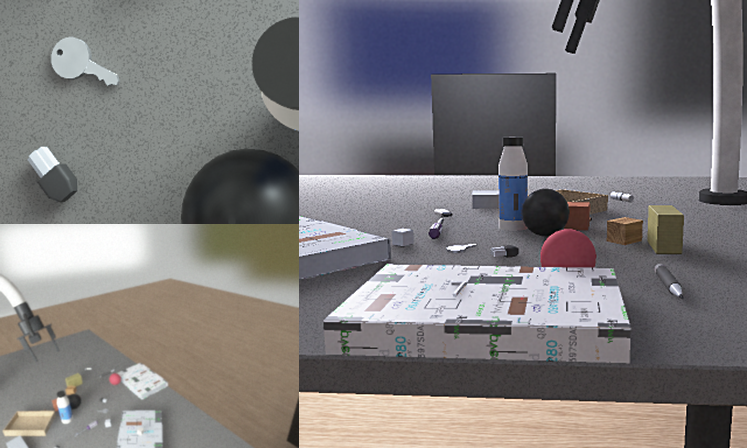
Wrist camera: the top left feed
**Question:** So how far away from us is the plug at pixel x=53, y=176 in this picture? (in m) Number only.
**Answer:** 0.39

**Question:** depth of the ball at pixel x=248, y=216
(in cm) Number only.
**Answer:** 29

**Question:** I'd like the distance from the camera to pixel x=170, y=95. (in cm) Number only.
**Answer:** 38

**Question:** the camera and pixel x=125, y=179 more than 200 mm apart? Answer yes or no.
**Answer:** Yes.

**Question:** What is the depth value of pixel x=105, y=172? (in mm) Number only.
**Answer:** 388

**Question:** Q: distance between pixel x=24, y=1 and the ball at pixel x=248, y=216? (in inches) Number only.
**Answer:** 8

